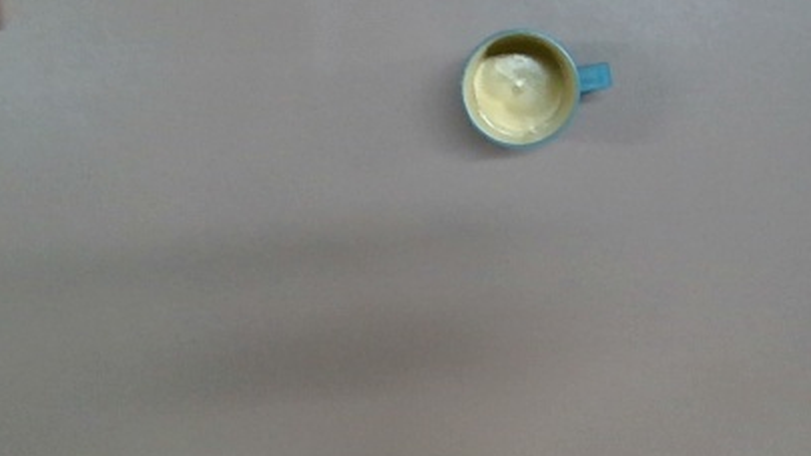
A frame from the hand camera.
Give your best guess for how wide the cup is.
(A) 4.8 cm
(B) 16.0 cm
(C) 8.8 cm
(D) 2.7 cm
(C)
dist the cup at pixel column 522, row 83 to the teal handle at pixel column 595, row 77?
(A) 5.7 cm
(B) 10.8 cm
(A)
At what distance from the camera does the teal handle appear?
(A) 59.9 cm
(B) 35.5 cm
(C) 100.8 cm
(A)
